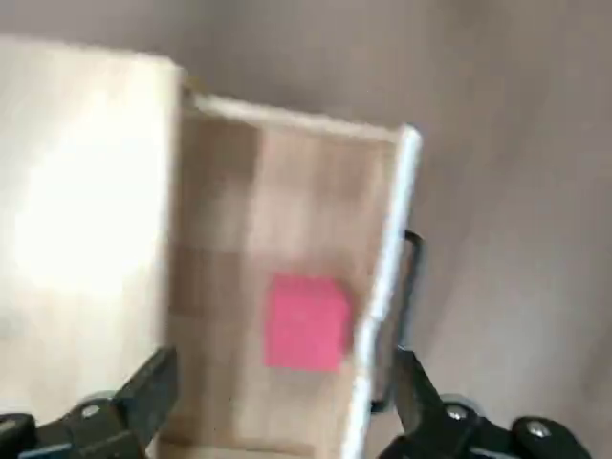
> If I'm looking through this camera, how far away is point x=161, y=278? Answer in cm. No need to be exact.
roughly 24 cm
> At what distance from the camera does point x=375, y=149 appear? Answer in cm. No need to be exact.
roughly 32 cm
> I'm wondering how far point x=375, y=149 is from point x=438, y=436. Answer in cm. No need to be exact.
roughly 26 cm
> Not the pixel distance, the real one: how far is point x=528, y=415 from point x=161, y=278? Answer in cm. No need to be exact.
roughly 50 cm
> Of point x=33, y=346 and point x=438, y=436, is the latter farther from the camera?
no
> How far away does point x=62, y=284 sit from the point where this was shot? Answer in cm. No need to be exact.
roughly 24 cm
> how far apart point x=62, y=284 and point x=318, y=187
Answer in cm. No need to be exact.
roughly 20 cm
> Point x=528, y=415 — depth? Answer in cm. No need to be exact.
roughly 48 cm
